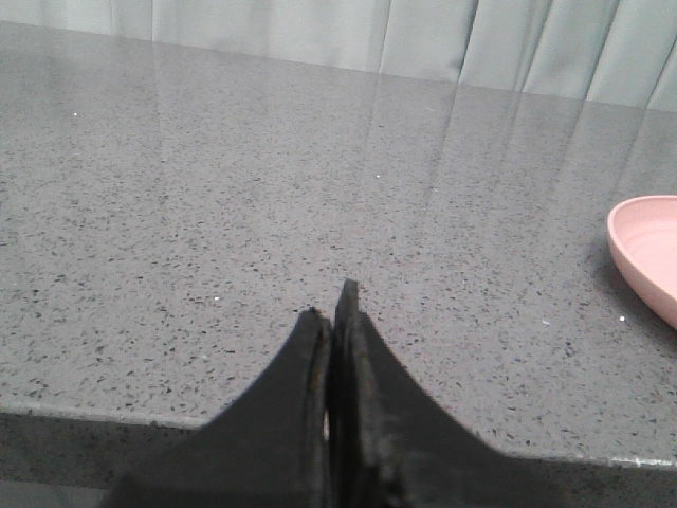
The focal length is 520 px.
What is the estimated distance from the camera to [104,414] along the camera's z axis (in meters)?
0.179

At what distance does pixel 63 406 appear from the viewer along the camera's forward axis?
0.179 metres

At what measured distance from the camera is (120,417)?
7.03 inches

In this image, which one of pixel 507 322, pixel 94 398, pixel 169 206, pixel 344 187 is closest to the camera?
pixel 94 398

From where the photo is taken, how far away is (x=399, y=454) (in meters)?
0.063

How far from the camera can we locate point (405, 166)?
43.0cm

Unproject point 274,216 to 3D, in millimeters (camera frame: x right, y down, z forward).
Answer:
(-40, -9, 321)

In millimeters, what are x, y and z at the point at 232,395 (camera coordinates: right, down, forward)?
(-40, 61, 193)

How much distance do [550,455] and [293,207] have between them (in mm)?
204

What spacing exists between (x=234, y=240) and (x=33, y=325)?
0.107 metres

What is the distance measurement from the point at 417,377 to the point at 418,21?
0.628 metres

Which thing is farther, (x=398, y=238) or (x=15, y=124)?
(x=15, y=124)

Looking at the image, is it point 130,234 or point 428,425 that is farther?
point 130,234

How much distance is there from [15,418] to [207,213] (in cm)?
16.0

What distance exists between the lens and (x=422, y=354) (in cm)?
22.5

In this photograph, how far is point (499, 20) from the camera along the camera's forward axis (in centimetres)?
72.6

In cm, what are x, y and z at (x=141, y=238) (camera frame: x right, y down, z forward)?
(-10.6, 0.4, 28.0)

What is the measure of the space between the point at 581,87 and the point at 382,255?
621mm

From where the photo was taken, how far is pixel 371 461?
0.217 ft

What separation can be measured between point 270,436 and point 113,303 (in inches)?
7.34

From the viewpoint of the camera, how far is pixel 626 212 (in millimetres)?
335

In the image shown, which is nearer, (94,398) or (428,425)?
(428,425)

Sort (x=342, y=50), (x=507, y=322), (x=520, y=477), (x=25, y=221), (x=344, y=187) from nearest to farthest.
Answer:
1. (x=520, y=477)
2. (x=507, y=322)
3. (x=25, y=221)
4. (x=344, y=187)
5. (x=342, y=50)
